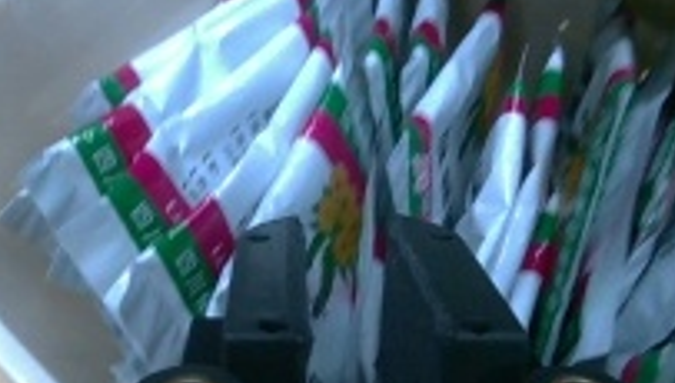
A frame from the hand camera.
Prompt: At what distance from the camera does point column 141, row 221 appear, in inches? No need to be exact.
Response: Roughly 5 inches from the viewpoint.

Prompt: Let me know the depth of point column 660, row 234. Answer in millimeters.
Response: It's roughly 132 millimeters from the lens.

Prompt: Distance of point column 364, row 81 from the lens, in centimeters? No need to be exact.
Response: That's 14 centimeters.

